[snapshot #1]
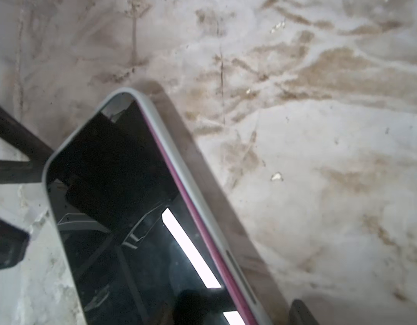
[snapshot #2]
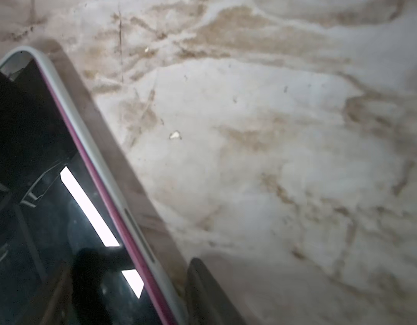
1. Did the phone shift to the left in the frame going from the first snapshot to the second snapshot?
Yes
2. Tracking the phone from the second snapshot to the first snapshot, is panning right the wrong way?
No
